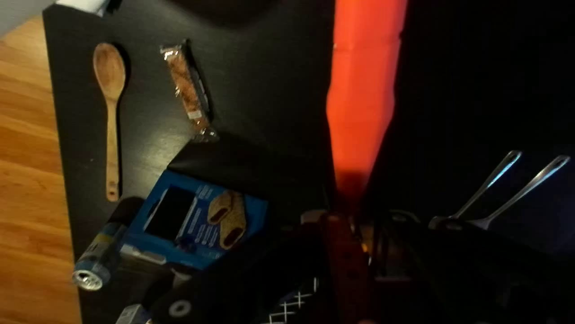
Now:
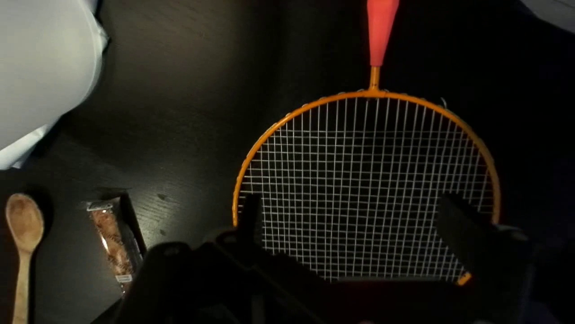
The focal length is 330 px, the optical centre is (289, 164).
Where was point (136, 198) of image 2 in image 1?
[198, 42]
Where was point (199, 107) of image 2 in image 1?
out of view
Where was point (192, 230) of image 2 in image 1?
[246, 68]
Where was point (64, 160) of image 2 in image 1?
[136, 10]
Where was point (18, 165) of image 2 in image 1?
[101, 13]
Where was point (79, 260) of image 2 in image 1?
[155, 106]
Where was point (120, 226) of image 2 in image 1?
[188, 66]
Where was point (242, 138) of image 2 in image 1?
out of view
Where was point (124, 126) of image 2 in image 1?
out of view
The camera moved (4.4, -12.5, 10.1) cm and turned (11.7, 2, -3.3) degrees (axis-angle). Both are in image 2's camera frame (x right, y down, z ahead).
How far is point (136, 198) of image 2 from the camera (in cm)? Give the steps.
Same point in image 1: (198, 42)
Lens distortion: small
Without the rotation = (198, 42) rotated by (-11.7, -2, 3.3) degrees = (196, 108)
Shift in y = 108 - 198 = -90 px
Pixels from centre = 108 - 164 = -56 px
Depth = (focal length · move down - pixels from centre · move ahead) / shift = (330 · (-12.5) - (-56) · 10.1) / (-90) = (-4125 - (-565.6)) / (-90) = -3559.4 / (-90) = 39.5 cm
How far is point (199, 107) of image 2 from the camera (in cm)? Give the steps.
Same point in image 1: out of view, so can't triangulate
Depth ≈ 34.9 cm
